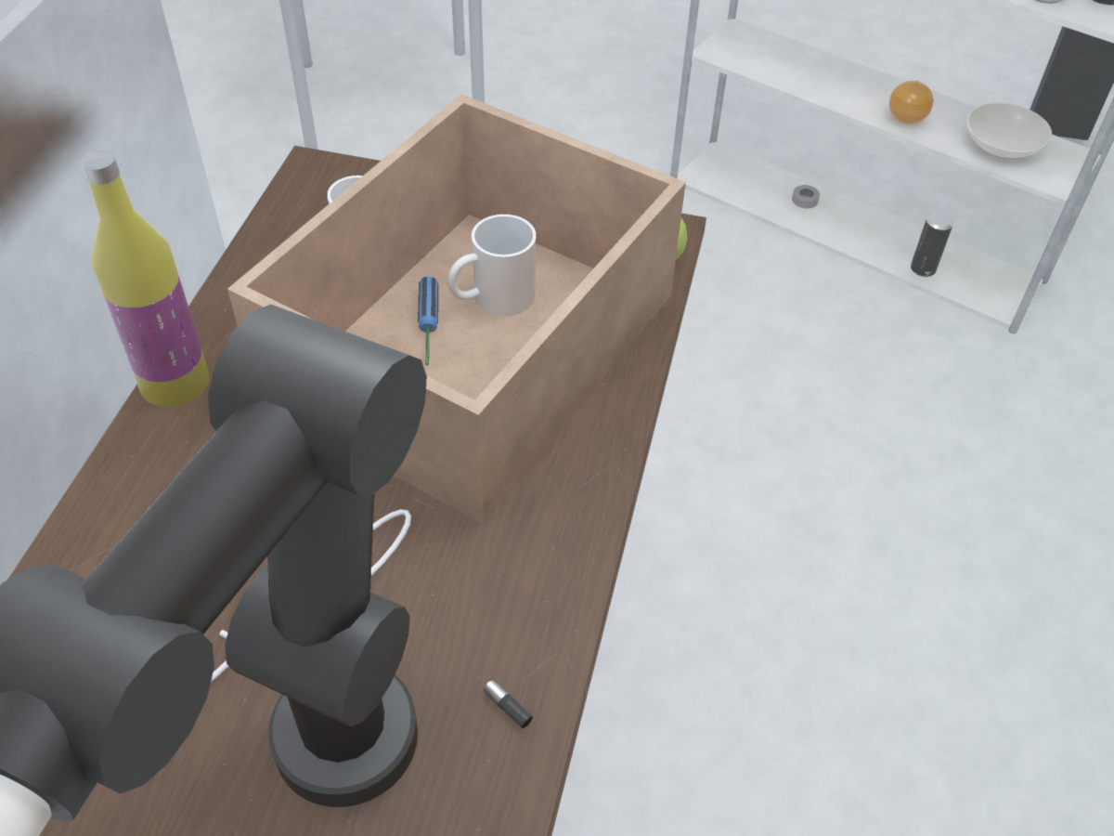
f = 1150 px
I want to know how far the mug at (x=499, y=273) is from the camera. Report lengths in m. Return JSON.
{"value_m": 1.3}
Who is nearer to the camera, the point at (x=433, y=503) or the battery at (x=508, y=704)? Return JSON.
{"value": "battery at (x=508, y=704)"}
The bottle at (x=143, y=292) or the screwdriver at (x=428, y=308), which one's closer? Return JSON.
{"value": "bottle"}
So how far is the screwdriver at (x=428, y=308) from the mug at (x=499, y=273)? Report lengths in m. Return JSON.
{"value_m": 0.1}
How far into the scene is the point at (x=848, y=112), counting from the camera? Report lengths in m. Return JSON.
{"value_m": 2.2}
